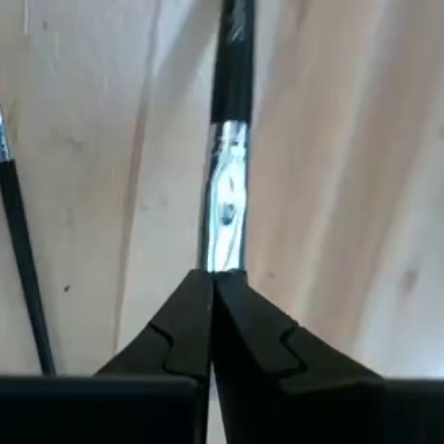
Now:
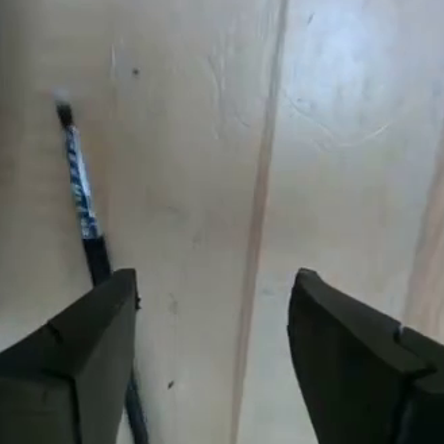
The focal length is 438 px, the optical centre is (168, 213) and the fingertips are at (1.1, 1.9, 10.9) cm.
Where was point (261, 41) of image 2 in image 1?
[143, 14]
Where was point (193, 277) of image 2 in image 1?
[86, 196]
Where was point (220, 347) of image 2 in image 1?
[107, 255]
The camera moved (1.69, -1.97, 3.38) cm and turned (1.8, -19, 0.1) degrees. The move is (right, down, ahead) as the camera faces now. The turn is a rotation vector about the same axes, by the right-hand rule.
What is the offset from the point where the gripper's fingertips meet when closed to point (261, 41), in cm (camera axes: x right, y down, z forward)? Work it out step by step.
Match in image 1: (143, 14)
Lens distortion: small
With the camera's turn undone = (143, 14) rotated by (-1.8, 19, -0.1) degrees = (290, 23)
Shift in x = 290 - 261 = 29 px
Pixels from centre = 290 - 168 = 122 px
Depth = (focal length * move right - pixels from centre * move ahead) / shift = (438 * 1.69 - 122 * 3.38) / 29 = (740.22 - 412.36) / 29 = 327.86 / 29 = 11.3 cm
Right of the camera = (x - centre x) * depth / focal length = (261 - 168) * 11.3 / 438 = 2.4 cm
Down from the camera = (y - centre y) * depth / focal length = (41 - 213) * 11.3 / 438 = -4.4 cm
From the fingertips = (right, down, depth) - fingertips = (2.4, -4.4, 11.3) - (1.1, 1.9, 10.9) = (1.3, -6.3, 0.4) cm
Between the fingers? no
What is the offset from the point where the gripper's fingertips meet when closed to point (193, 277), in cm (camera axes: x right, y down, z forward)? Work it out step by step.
Match in image 1: (86, 196)
Lens distortion: small
With the camera's turn undone = (86, 196) rotated by (-1.8, 19, -0.1) degrees = (233, 210)
Shift in y = 210 - 277 = -67 px
Pixels from centre = 210 - 213 = -3 px
Depth = (focal length * move down - pixels from centre * move ahead) / shift = (438 * (-1.97) - (-3) * 3.38) / (-67) = (-862.86 - (-10.14)) / (-67) = -852.72 / (-67) = 12.7 cm
Right of the camera = (x - centre x) * depth / focal length = (193 - 168) * 12.7 / 438 = 0.7 cm
Down from the camera = (y - centre y) * depth / focal length = (277 - 213) * 12.7 / 438 = 1.9 cm
From the fingertips = (right, down, depth) - fingertips = (0.7, 1.9, 12.7) - (1.1, 1.9, 10.9) = (-0.4, 0.0, 1.8) cm
Between the fingers? no
